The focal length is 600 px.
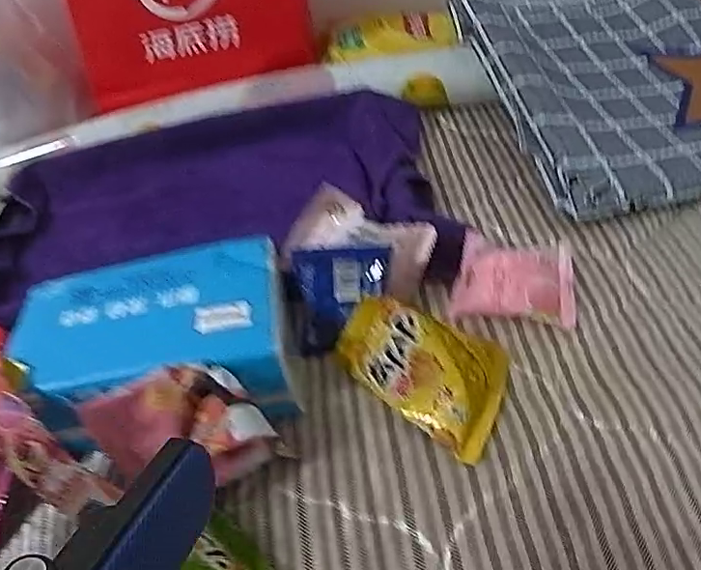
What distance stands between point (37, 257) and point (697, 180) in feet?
1.677

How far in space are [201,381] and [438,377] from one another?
0.106m

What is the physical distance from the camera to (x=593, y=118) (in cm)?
41.8

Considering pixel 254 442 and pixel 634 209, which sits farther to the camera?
pixel 634 209

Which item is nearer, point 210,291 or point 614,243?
point 210,291

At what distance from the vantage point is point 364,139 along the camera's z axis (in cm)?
46.4

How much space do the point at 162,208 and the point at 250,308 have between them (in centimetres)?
21.6

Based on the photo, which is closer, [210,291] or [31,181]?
[210,291]

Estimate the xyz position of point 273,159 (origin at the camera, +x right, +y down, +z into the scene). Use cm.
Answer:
(-6.5, -10.2, 48.4)

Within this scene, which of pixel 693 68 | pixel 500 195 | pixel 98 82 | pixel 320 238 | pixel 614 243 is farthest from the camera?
pixel 98 82

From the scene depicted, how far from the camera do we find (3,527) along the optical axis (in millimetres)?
258

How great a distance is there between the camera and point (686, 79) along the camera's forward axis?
44.8cm

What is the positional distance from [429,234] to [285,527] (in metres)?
0.175

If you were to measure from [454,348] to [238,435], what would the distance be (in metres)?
0.106

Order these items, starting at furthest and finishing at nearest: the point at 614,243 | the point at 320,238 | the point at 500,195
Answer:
the point at 500,195, the point at 614,243, the point at 320,238

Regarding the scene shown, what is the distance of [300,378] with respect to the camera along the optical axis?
12.44 inches

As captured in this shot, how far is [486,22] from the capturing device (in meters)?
0.463

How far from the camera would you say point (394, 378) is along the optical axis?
10.70 inches

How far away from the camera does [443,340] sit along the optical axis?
26.9cm

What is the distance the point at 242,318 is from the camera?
0.906ft

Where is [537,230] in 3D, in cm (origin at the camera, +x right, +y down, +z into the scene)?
(12.4, -3.7, 38.3)

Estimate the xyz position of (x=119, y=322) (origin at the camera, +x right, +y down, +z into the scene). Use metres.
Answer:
(-0.117, 0.019, 0.284)

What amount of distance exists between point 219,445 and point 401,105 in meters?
0.336
